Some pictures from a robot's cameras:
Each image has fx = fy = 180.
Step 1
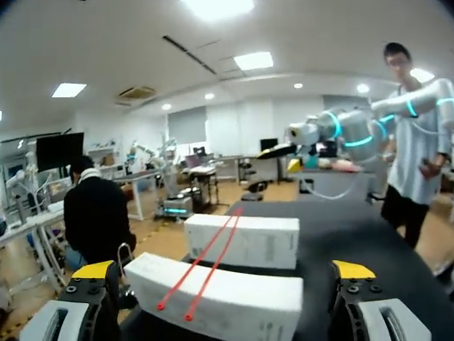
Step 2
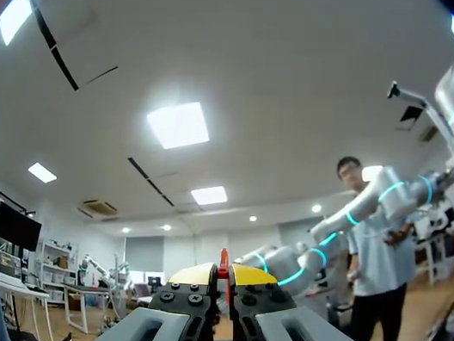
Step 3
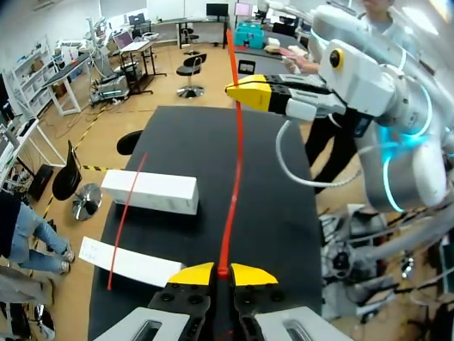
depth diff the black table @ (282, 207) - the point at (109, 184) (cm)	12
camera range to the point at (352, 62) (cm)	12
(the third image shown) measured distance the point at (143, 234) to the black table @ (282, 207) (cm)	44
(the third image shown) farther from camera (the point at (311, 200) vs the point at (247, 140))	point at (247, 140)
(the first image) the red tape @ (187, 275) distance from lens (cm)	23
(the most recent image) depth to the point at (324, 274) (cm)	101
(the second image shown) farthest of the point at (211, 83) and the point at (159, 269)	point at (159, 269)
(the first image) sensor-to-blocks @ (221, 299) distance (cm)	18
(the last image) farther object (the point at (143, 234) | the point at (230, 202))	point at (230, 202)
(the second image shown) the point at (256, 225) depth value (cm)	506
